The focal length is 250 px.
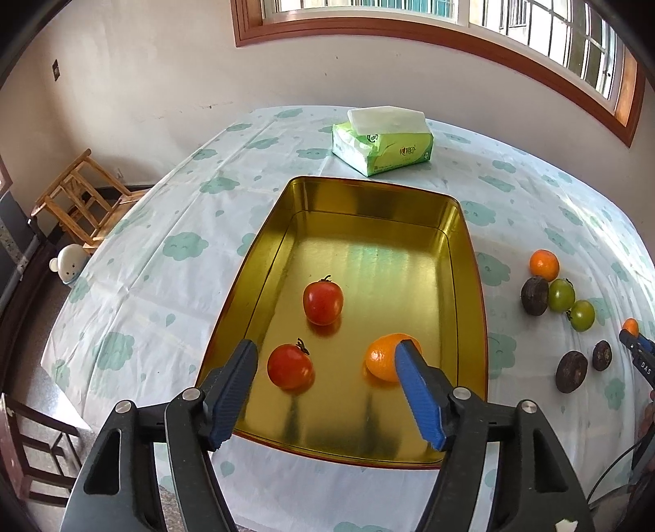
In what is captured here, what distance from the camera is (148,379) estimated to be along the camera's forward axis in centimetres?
17.2

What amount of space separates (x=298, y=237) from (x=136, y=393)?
0.747 ft

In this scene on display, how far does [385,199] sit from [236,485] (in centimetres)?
29.0

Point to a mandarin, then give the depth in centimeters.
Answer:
(382, 356), 15.8 centimeters

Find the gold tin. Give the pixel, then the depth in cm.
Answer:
[470,262], 17.9 cm

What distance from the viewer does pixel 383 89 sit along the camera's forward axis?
2.060ft

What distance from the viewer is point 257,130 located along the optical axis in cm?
46.6

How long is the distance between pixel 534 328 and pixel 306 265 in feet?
0.80

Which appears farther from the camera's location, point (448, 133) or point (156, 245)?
point (448, 133)

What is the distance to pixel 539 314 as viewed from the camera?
0.18 metres

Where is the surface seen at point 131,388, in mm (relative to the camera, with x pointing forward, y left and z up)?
(165, 180, -102)

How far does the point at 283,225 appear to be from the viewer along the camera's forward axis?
0.25 m

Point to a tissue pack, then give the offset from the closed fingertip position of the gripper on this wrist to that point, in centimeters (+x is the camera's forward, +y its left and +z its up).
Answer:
(382, 145), offset (17.0, -7.7, 21.3)

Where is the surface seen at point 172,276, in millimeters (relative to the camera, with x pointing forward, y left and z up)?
(238, 166, 2)

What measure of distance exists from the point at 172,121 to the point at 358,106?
919 mm

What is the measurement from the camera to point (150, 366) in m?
0.18

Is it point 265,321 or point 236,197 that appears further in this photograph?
point 236,197

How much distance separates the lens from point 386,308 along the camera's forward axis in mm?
211

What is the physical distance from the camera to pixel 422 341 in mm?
191

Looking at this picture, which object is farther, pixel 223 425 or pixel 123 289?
pixel 123 289
